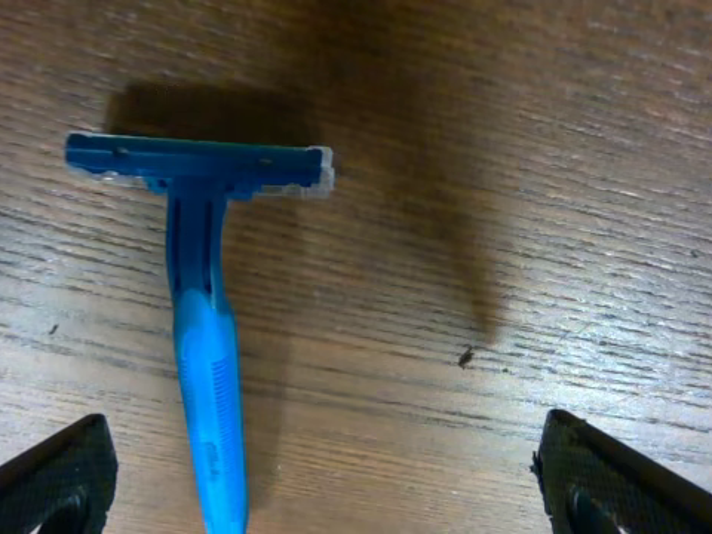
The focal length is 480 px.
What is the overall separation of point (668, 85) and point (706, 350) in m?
0.063

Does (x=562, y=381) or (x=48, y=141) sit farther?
(x=562, y=381)

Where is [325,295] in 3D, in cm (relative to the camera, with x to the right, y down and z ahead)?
(-0.7, 0.6, 10.2)

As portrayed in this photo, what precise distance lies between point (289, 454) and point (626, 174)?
3.97 inches

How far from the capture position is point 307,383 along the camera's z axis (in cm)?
11.4

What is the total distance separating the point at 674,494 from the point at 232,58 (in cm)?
9.0

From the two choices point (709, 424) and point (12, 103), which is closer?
point (12, 103)

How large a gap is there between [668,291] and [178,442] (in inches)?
4.72

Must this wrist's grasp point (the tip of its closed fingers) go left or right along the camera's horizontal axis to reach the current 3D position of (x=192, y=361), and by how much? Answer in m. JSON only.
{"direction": "left", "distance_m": 0.025}

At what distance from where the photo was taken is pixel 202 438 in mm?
101

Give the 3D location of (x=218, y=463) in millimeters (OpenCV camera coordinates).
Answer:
(-31, 44, 107)

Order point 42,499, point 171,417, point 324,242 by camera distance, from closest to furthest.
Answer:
point 42,499 < point 324,242 < point 171,417

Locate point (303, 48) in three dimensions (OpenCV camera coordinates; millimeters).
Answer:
(-9, -35, 77)

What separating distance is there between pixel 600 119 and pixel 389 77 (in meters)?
0.037

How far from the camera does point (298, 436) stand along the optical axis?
0.123m

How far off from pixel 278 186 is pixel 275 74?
0.062ft

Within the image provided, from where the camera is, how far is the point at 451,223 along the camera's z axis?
93 millimetres

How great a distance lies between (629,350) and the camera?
0.110 metres

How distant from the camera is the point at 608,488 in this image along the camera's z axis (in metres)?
0.075

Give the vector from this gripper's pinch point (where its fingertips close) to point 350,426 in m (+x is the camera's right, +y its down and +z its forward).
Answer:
(0.004, 0.006, 0.026)

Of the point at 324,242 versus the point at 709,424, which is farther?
the point at 709,424

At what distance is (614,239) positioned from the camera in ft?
0.316

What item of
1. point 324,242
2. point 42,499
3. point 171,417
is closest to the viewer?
point 42,499

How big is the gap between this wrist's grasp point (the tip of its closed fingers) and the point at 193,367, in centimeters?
3.0

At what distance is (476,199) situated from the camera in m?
0.091

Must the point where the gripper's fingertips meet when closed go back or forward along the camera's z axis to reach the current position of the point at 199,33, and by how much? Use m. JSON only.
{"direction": "back", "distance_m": 0.019}

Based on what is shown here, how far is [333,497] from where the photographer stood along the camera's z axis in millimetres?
135
